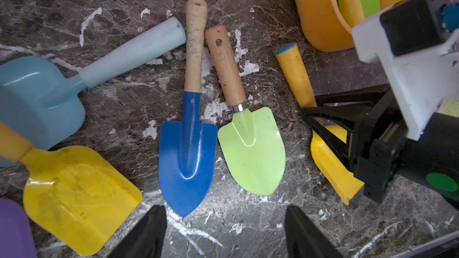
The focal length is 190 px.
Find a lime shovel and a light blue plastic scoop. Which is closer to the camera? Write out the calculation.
Lime shovel: at (248, 138), depth ~ 22.4 cm
Light blue plastic scoop: at (23, 91), depth ~ 16.2 cm
Depths: 16.2 < 22.4
Closer: light blue plastic scoop
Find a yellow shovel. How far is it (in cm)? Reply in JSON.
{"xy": [81, 198], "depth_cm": 17.6}
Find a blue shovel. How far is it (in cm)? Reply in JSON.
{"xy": [187, 153], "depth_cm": 20.2}
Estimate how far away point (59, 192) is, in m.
0.171
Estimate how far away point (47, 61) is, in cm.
16.6
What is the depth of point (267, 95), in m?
0.241
